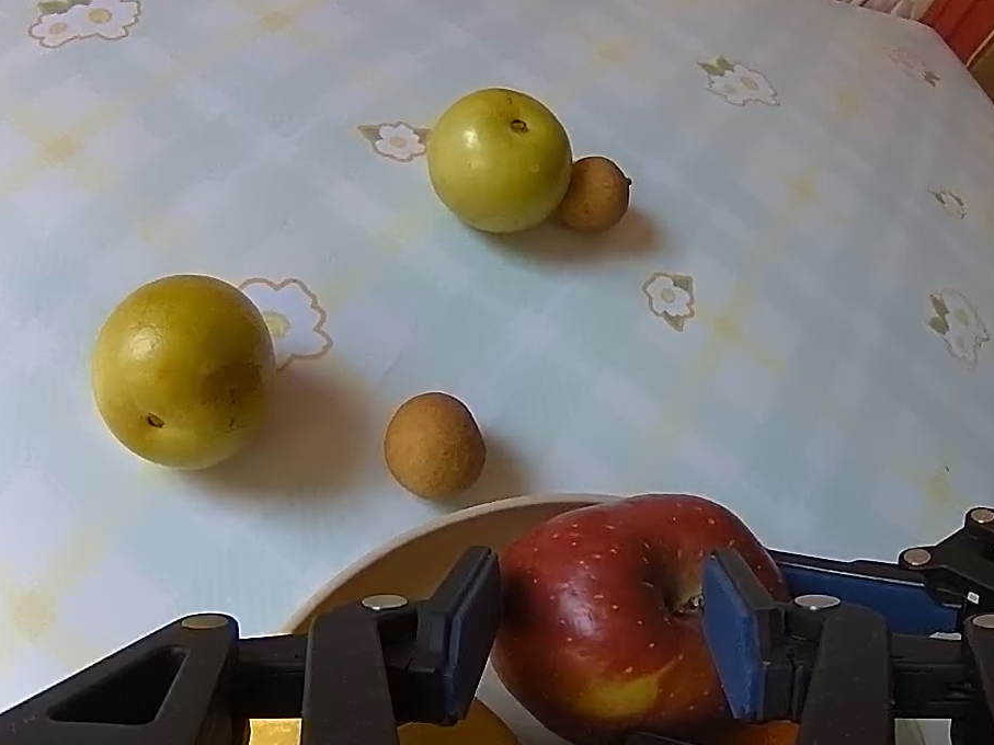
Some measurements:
Query: Judging sizes from this photo as if everything were the same distance away, would you overestimate or underestimate the size of the apple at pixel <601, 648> relative to the yellow-green round fruit at pixel <498, 148>?
Result: overestimate
Query: If the gripper ignored the item closer to the image's bottom edge, which of the small brown fruit at pixel <436, 450> or the apple would it pick?
Result: the small brown fruit
Query: After exchanging the positions of the yellow-green round fruit at pixel <498, 148> and the apple, would the camera see the apple as the nearer of the two?
Result: no
Query: Someone named the side of the small brown fruit at pixel <436, 450> that the apple is on and got it right. Which side did they name, right or left?
Result: right
Query: With the camera turned upside down around its lens axis, which side of the small brown fruit at pixel <436, 450> would the apple be on, right or left?
Result: left
